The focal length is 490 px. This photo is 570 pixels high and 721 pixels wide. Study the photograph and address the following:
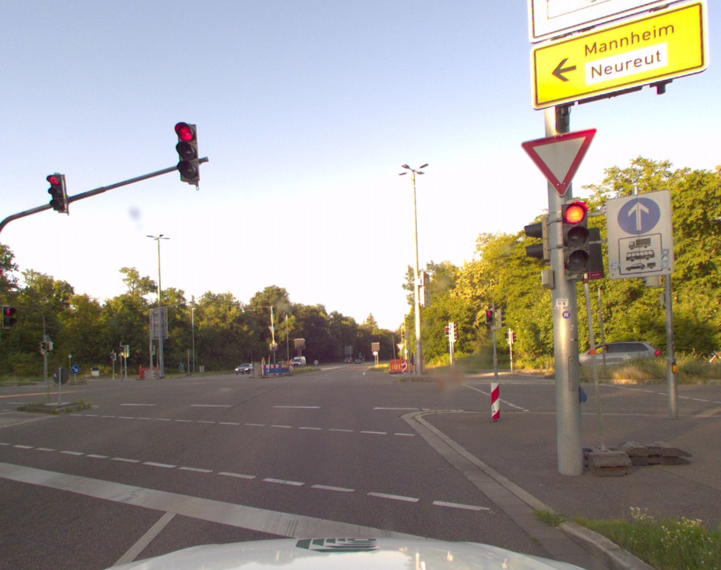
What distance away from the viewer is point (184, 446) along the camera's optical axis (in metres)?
7.79

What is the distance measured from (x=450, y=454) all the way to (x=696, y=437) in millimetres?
3852

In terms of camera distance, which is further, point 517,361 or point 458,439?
point 517,361

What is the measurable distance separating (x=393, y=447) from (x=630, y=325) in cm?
3728

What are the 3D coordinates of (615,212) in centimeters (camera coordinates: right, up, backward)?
(282, 77, -587)

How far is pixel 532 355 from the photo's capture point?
5415cm

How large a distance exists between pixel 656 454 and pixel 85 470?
24.5 ft

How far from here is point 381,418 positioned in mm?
10832

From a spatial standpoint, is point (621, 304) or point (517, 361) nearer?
point (621, 304)

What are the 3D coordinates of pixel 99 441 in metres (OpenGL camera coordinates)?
(-4.84, -2.85, -8.46)

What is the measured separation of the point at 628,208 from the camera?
5.81 meters

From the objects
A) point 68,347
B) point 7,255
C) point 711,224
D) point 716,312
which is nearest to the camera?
point 716,312

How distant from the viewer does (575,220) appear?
601cm

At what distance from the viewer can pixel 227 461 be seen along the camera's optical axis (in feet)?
21.8

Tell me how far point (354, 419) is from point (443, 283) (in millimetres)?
67626

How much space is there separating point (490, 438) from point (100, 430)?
8.00 metres

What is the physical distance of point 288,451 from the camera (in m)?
7.26

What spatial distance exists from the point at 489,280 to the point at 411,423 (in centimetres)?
5061

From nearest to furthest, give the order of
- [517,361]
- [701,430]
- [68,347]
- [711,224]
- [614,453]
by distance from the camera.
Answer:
[614,453] → [701,430] → [517,361] → [711,224] → [68,347]

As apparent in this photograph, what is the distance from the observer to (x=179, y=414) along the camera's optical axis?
12462 mm

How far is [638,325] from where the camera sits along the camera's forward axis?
1534 inches

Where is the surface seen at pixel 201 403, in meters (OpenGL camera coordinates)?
(-5.33, -3.88, -15.58)

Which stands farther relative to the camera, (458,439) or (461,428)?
(461,428)
